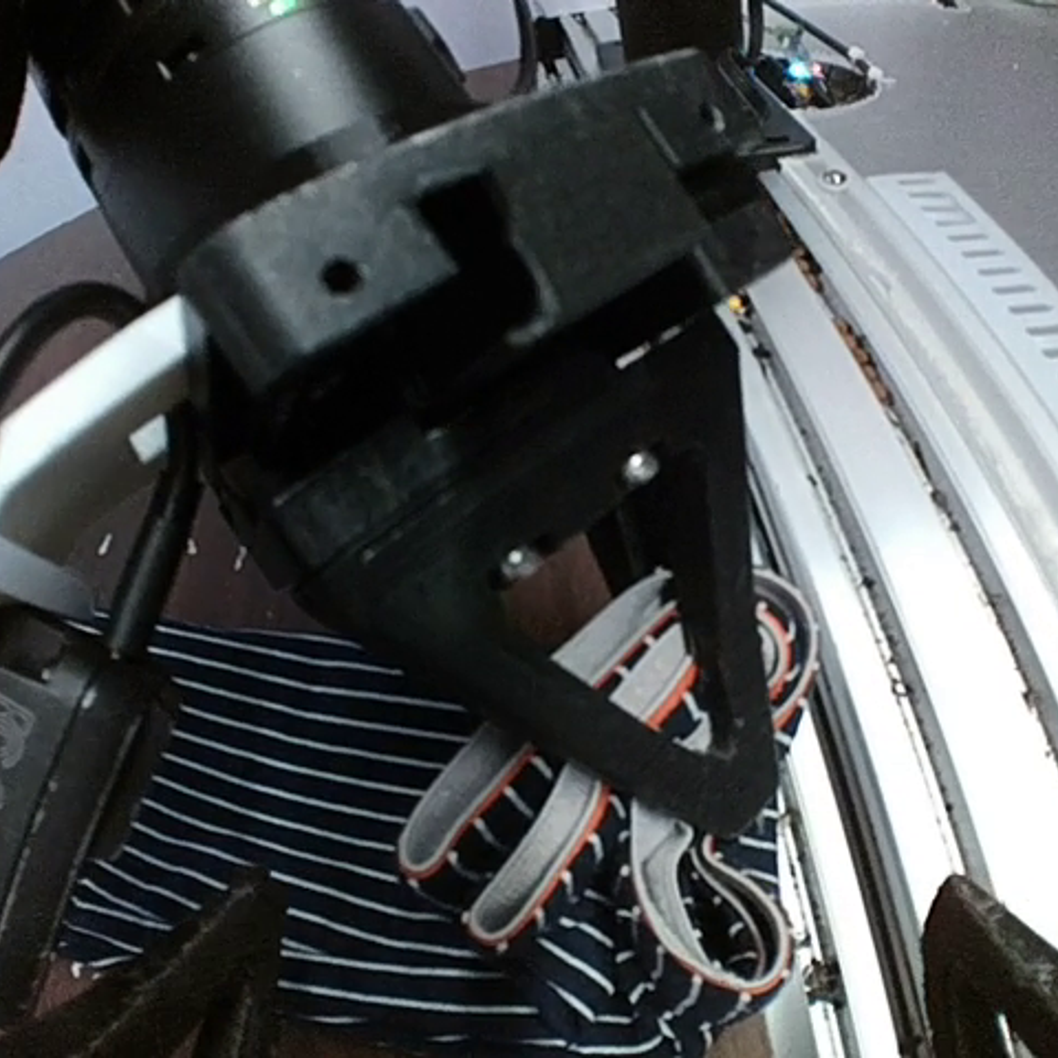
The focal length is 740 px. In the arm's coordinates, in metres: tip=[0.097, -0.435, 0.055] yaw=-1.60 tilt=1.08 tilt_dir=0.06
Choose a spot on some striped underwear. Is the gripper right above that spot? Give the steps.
Striped underwear: pixel (510, 913)
Where the gripper would land: (626, 948)
Error right in the image ~ -0.016 m
Error up in the image ~ 0.005 m
Image right, in the arm's axes = (cos(yaw), sin(yaw)) = (cos(-1.60), sin(-1.60)) = (-0.029, -1.000)
Image up, in the arm's axes = (-sin(yaw), cos(yaw)) = (1.000, -0.029)
Move = error right * image right + error up * image up = -0.016 * (-0.029, -1.000) + 0.005 * (1.000, -0.029) = (0.005, 0.016) m
New position = tip + move = (0.097, -0.435) + (0.005, 0.016) = (0.102, -0.419) m
Length of the move = sqrt(0.005**2 + 0.016**2) = 0.017 m
Lined up (within 0.02 m)? 0.017 < 0.02, so yes
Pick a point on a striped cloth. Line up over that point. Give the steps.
Striped cloth: pixel (309, 748)
Where the gripper would land: (626, 948)
Error right in the image ~ -0.077 m
Error up in the image ~ 0.047 m
Image right, in the arm's axes = (cos(yaw), sin(yaw)) = (cos(-1.60), sin(-1.60)) = (-0.029, -1.000)
Image up, in the arm's axes = (-sin(yaw), cos(yaw)) = (1.000, -0.029)
Move = error right * image right + error up * image up = -0.077 * (-0.029, -1.000) + 0.047 * (1.000, -0.029) = (0.049, 0.076) m
New position = tip + move = (0.097, -0.435) + (0.049, 0.076) = (0.146, -0.359) m
Length of the move = sqrt(0.049**2 + 0.076**2) = 0.090 m
Lined up before moving (within 0.02 m)? 0.090 >= 0.02, so no
